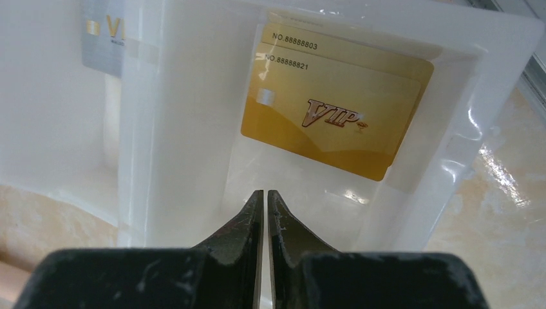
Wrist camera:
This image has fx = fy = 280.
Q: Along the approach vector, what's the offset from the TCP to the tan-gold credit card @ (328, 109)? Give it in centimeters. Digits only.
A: 3.5
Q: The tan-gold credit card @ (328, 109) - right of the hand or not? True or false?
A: True
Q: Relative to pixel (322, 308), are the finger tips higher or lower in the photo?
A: Higher
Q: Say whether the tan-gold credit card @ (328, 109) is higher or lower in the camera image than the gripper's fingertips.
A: Higher
